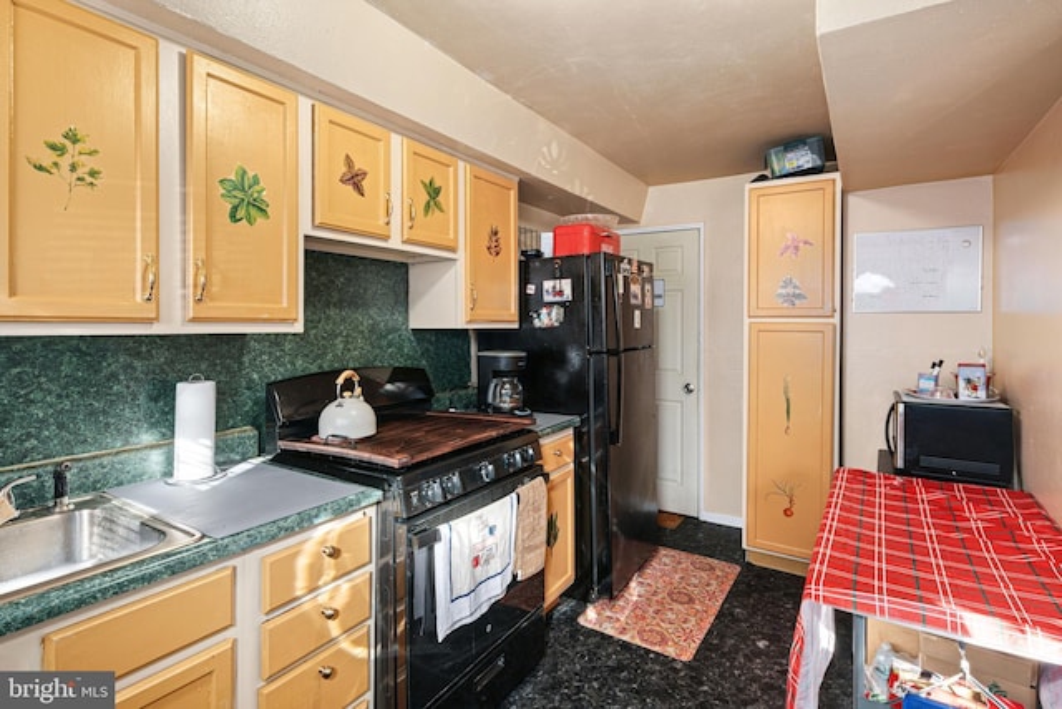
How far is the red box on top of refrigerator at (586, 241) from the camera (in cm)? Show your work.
Opposite edges: (552, 240), (620, 237)
Real size ≈ 36.6 cm
Size in the image = √((620 - 552)² + (240 - 237)²) = 68 px
Focal length ≈ 530 px
Distance = focal length · real size / size in the image = 530 · 36.6 / 68 = 285.3 cm
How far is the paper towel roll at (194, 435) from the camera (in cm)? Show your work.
Opposite edges: (198, 374), (192, 482)
Real size ≈ 33.1 cm
Size in the image = √((198 - 192)² + (482 - 374)²) = 108 px
Distance = focal length · real size / size in the image = 530 · 33.1 / 108 = 162.4 cm
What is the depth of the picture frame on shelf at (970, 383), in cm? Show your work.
Opposite edges: (971, 362), (971, 400)
Real size ≈ 16.9 cm
Size in the image = 400 - 362 = 38 px
Distance = focal length · real size / size in the image = 530 · 16.9 / 38 = 235.7 cm
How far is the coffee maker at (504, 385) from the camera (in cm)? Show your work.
Opposite edges: (501, 350), (501, 412)
Real size ≈ 30.5 cm
Size in the image = 412 - 350 = 62 px
Distance = focal length · real size / size in the image = 530 · 30.5 / 62 = 260.7 cm
